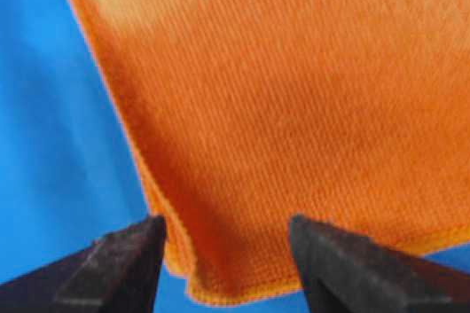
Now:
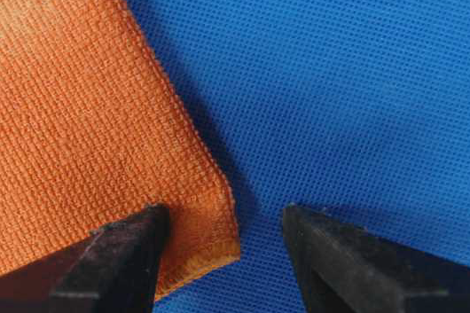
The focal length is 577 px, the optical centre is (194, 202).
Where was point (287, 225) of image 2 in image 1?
moved
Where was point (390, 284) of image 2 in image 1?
on the gripper
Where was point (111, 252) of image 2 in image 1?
on the gripper
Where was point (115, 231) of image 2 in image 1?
on the gripper
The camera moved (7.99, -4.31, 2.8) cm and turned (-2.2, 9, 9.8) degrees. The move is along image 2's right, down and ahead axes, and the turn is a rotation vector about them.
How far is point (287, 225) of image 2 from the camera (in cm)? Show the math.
Same point in image 1: it moved, so can't triangulate
Estimated depth ≈ 15.6 cm
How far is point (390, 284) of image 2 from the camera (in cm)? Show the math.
Same point in image 1: it moves with the camera, so can't triangulate
Estimated depth ≈ 9.4 cm
